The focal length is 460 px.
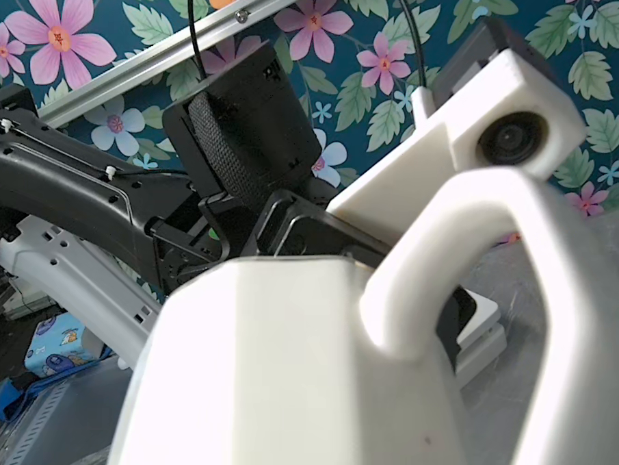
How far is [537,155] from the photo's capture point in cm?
15.6

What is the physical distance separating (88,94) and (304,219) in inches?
22.67

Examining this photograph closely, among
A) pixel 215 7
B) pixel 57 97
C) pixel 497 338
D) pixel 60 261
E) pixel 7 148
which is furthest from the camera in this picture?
pixel 57 97

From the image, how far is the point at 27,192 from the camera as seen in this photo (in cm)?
32.7

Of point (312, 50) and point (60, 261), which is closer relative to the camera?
point (60, 261)

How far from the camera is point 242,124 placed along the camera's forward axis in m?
0.228

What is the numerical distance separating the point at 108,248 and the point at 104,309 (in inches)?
4.18

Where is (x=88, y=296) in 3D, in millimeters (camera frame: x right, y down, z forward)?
(-195, 54, 396)

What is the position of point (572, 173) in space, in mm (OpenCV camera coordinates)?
(373, -74, 679)

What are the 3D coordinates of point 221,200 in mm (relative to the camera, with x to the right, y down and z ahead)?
(-49, -16, 262)

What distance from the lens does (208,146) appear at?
240 mm

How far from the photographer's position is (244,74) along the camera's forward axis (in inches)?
8.88

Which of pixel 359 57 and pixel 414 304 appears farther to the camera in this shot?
pixel 359 57

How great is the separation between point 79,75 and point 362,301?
27.00 inches

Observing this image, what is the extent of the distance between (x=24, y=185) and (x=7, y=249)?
0.088m

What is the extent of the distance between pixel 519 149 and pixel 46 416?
2.768ft

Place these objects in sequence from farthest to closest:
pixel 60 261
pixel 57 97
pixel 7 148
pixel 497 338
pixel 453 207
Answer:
pixel 57 97 → pixel 497 338 → pixel 60 261 → pixel 7 148 → pixel 453 207

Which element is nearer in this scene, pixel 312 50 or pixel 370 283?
pixel 370 283

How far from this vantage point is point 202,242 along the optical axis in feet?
0.949

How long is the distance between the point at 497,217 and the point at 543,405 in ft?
0.099

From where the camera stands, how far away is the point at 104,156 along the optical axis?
0.330 meters

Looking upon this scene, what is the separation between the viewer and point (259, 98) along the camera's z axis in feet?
0.753

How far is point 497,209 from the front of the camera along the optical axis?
0.073 metres
